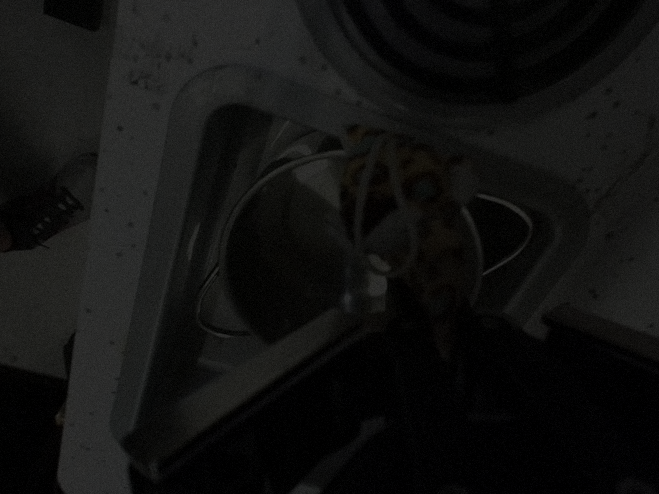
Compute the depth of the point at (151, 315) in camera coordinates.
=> about 242 mm
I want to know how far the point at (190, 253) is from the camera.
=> about 234 mm
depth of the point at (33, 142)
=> about 774 mm
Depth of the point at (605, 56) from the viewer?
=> about 181 mm
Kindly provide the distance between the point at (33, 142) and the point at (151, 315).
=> about 672 mm
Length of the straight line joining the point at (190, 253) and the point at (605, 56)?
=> about 187 mm
